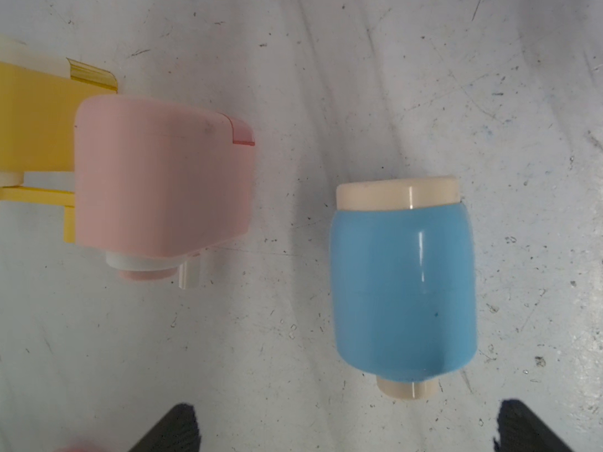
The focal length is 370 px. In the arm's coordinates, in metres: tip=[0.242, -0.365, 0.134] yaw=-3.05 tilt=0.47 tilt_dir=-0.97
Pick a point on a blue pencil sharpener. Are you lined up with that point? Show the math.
Blue pencil sharpener: at (404, 275)
Where the gripper would land: (351, 349)
Gap right in the image ~ 0.018 m
Gap up in the image ~ 0.026 m
Image right, in the arm's axes = (cos(yaw), sin(yaw)) = (cos(-3.05), sin(-3.05)) = (-0.996, -0.091)
Image up, in the arm's axes = (-sin(yaw), cos(yaw)) = (0.091, -0.996)
Move = gap right * image right + gap up * image up = 0.018 * (-0.996, -0.091) + 0.026 * (0.091, -0.996) = (-0.016, -0.028) m
New position = tip + move = (0.242, -0.365) + (-0.016, -0.028) = (0.226, -0.393) m
Distance to move = sqrt((-0.016)**2 + (-0.028)**2) = 0.032 m
Lined up (within 0.02 m)? 0.032 >= 0.02, so no
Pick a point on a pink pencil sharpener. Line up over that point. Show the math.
Pink pencil sharpener: at (164, 159)
Where the gripper would land: (351, 349)
Gap right in the image ~ -0.078 m
Gap up in the image ~ 0.064 m
Image right, in the arm's axes = (cos(yaw), sin(yaw)) = (cos(-3.05), sin(-3.05)) = (-0.996, -0.091)
Image up, in the arm's axes = (-sin(yaw), cos(yaw)) = (0.091, -0.996)
Move = gap right * image right + gap up * image up = -0.078 * (-0.996, -0.091) + 0.064 * (0.091, -0.996) = (0.084, -0.057) m
New position = tip + move = (0.242, -0.365) + (0.084, -0.057) = (0.326, -0.422) m
Distance to move = sqrt(0.084**2 + (-0.057)**2) = 0.102 m
Lined up before the move (within 0.02 m)? 0.102 >= 0.02, so no
